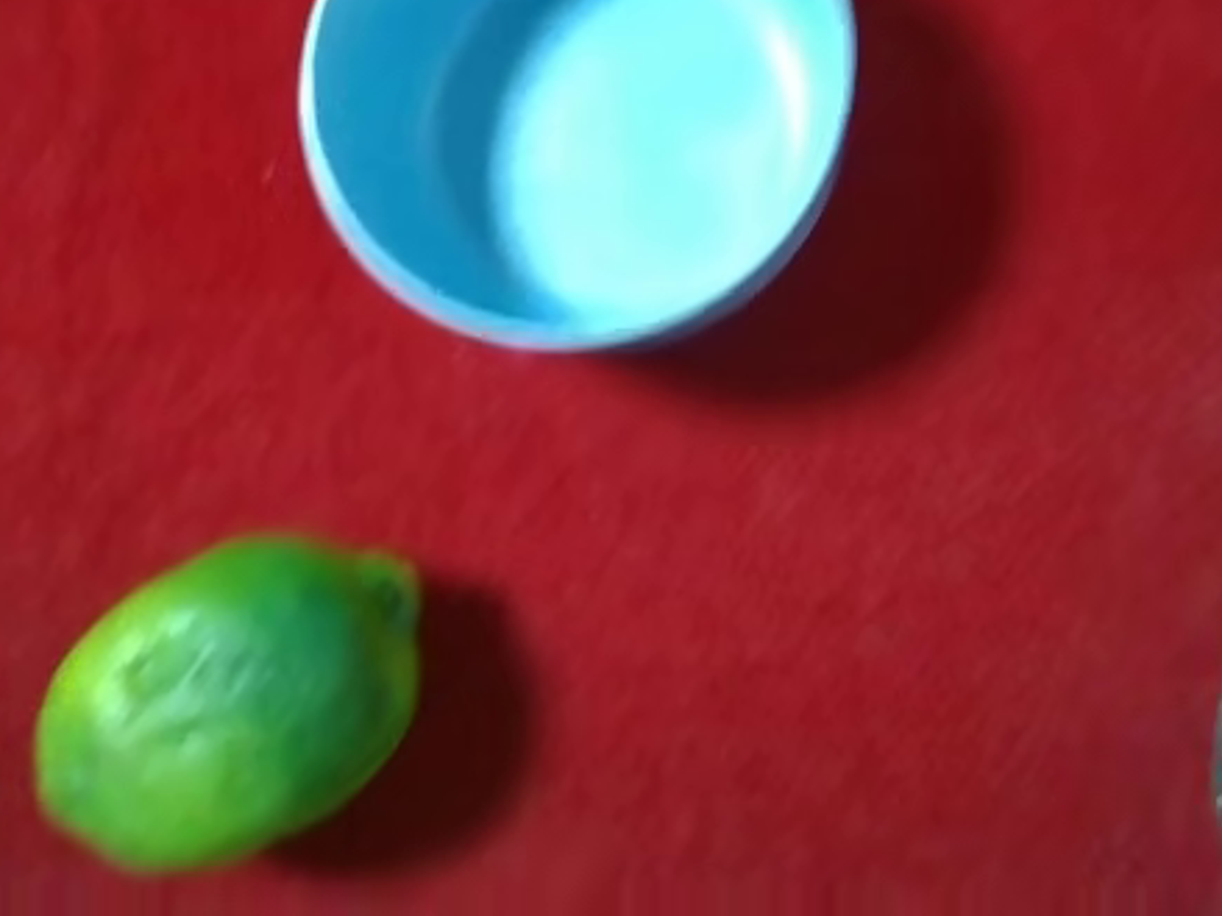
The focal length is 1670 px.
To pick up the lime, how wide is it across in cm? Digits only. -> 5.9
